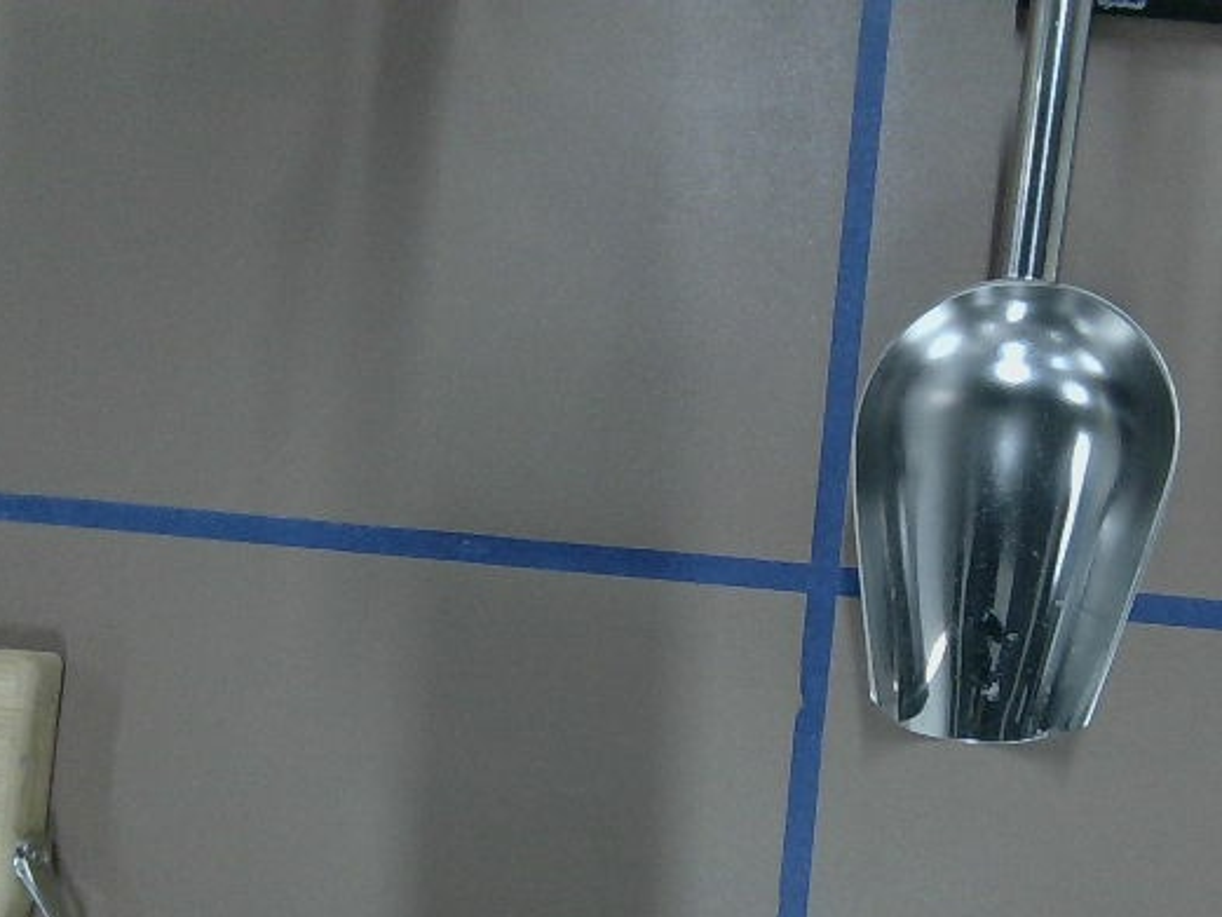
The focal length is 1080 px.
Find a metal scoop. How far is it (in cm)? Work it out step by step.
Location: (1021, 416)
Opposite edges: (876, 371), (1166, 371)
Span in pixels = 1166 - 876 = 290 px
True span ≈ 8.5 cm
Depth = focal length · true span / span in pixels = 1080 · 8.5 / 290 = 31.7 cm
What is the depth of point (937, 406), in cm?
33.1
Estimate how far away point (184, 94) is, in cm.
38.1
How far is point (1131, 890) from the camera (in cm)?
35.9
